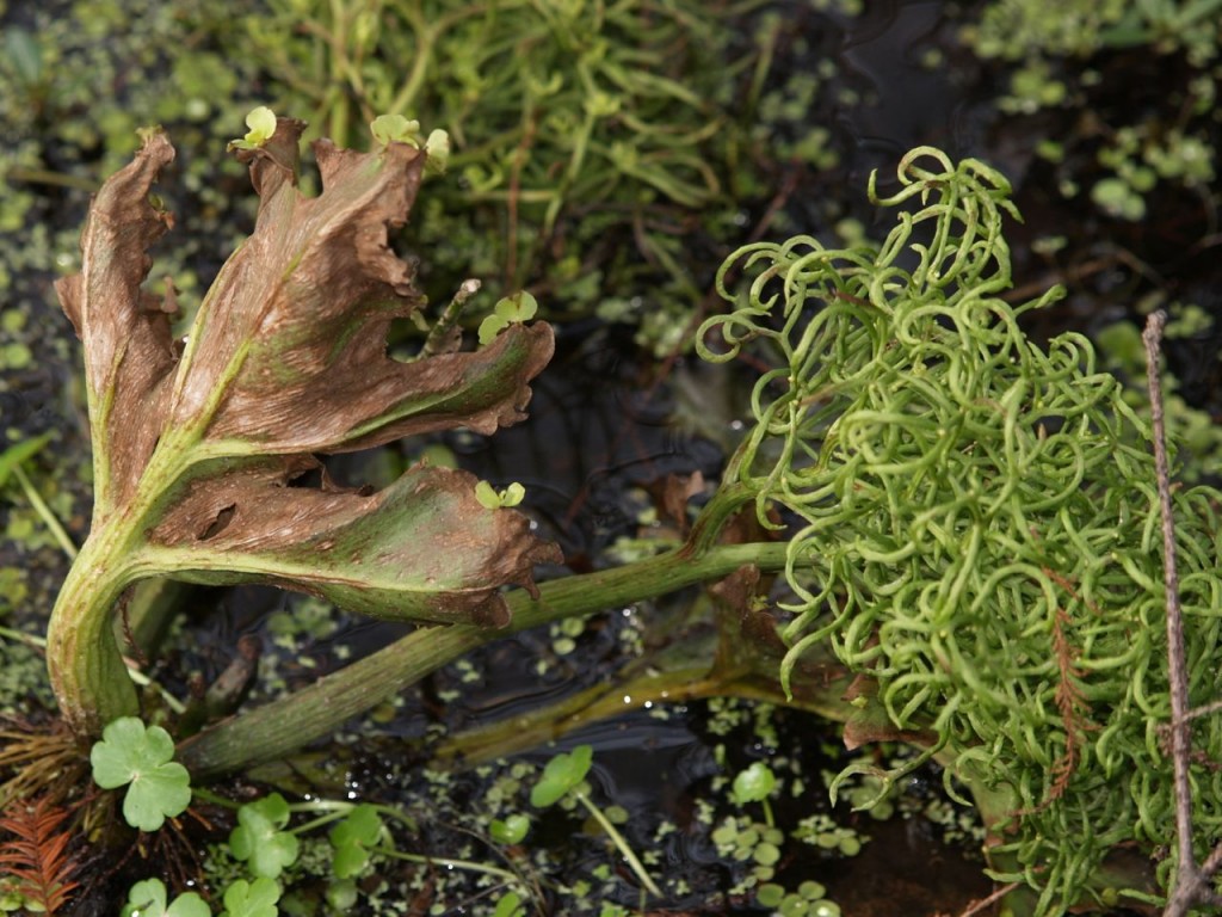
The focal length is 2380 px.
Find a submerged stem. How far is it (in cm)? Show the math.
Position in the image: (443, 651)
Endpoints: (179, 758), (779, 543)
Apparent size = √((779 - 179)² + (758 - 543)²) = 637 px
True size ≈ 15.5 cm
Depth = focal length · true size / apparent size = 2380 · 15.5 / 637 = 57.9 cm
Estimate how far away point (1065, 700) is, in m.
0.510
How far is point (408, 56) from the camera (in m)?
0.755
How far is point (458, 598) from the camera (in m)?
0.528
